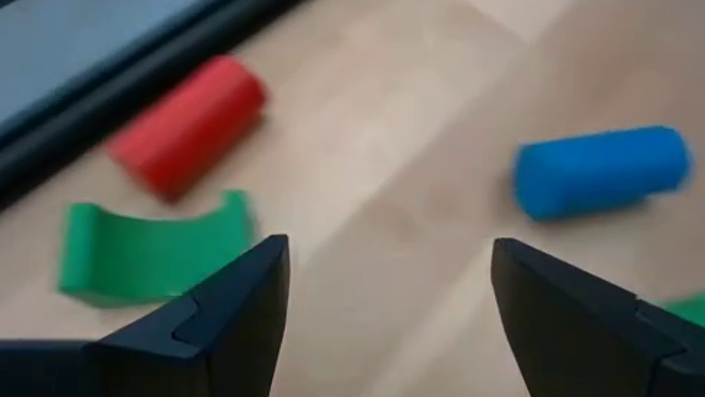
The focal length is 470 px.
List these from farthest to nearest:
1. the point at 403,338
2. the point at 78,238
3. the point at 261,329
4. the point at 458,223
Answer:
1. the point at 458,223
2. the point at 403,338
3. the point at 78,238
4. the point at 261,329

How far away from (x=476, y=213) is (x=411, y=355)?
0.064 meters

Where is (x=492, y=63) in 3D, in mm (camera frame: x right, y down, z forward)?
(69, -67, 231)

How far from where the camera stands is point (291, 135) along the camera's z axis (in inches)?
8.05

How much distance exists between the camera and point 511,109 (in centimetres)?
22.0

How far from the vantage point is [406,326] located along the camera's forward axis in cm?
17.5

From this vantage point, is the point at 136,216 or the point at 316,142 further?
the point at 316,142

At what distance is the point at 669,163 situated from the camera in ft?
0.603

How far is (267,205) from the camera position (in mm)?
190

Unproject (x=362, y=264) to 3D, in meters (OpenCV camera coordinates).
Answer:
(0.004, 0.025, 0.183)

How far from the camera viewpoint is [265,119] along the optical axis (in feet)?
0.679

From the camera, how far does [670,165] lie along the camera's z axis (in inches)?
7.26

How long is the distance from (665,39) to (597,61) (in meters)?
0.045

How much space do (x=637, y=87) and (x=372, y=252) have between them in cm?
16.0

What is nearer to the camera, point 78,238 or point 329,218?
point 78,238

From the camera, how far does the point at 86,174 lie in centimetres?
18.8

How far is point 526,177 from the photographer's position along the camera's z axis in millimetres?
191

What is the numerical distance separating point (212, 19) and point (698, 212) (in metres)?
0.229

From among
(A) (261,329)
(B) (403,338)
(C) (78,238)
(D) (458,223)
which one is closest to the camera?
(A) (261,329)

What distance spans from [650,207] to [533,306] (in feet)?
0.495

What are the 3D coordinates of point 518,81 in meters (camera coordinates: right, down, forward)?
(0.081, -0.057, 0.227)

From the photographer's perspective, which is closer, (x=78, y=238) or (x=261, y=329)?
(x=261, y=329)

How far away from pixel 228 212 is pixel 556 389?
0.385 feet
